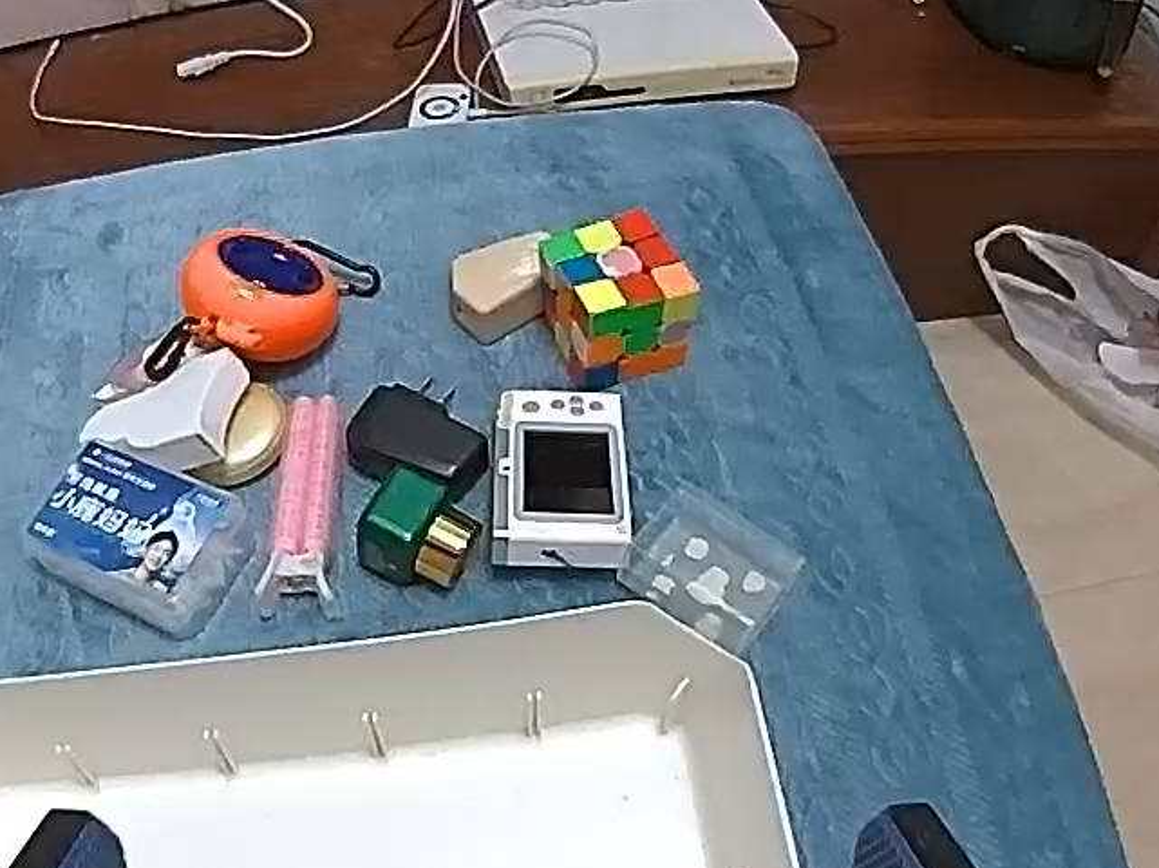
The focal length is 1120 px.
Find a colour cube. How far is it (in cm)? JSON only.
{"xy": [622, 302], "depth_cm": 47.3}
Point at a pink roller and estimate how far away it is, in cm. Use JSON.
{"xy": [301, 547], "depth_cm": 44.8}
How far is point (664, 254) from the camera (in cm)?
48.8
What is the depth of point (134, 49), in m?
1.208
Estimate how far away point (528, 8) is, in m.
1.143
